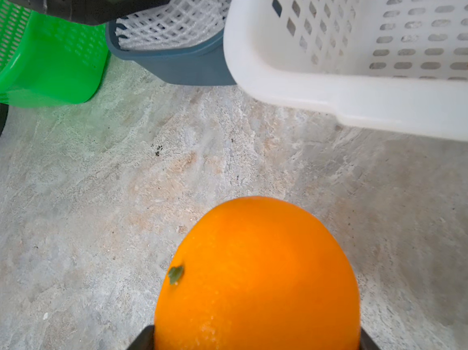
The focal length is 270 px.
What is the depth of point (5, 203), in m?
0.416
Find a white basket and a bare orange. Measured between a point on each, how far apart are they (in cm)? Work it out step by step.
White basket: pixel (419, 108), depth ≈ 8.8 cm
Bare orange: pixel (258, 281), depth ≈ 7.3 cm
Offset across the image ≈ 7.0 cm
Depth offset = 8.8 - 7.3 = 1.5 cm
Total distance = √(offset across the image² + depth offset²) = √(7.0² + 1.5²) = 7.2 cm
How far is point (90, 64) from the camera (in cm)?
34.0
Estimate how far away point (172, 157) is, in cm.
27.7
